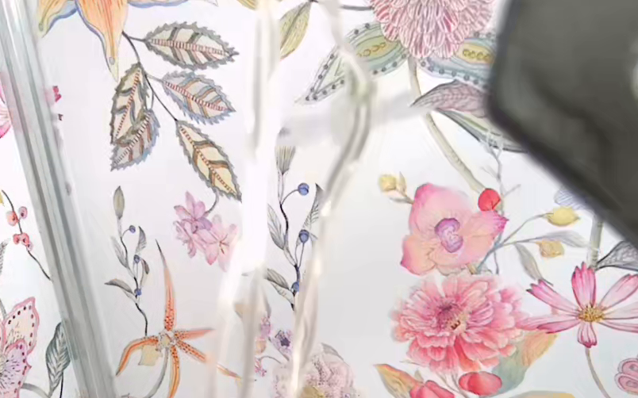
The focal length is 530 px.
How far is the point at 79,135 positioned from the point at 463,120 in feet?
1.385

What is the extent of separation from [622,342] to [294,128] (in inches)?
13.86

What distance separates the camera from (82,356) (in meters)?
0.688

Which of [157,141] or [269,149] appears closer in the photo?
[269,149]

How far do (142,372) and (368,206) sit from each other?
0.390m

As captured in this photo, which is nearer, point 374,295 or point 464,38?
point 464,38

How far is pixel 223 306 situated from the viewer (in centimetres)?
62.3

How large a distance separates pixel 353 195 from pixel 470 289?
14.2 centimetres

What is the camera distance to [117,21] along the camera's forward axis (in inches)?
22.39

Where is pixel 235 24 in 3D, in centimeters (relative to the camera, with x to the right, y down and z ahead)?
(-8.4, -15.2, 53.7)

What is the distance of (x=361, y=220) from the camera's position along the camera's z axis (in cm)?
55.4

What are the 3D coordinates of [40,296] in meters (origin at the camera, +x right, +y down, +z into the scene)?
(-0.358, 0.115, 0.633)

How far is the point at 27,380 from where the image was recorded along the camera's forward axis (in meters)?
0.603

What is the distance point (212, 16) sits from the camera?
0.541m

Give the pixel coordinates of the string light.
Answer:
(362, 97)

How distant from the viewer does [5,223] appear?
0.588m

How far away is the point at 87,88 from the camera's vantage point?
0.599 m
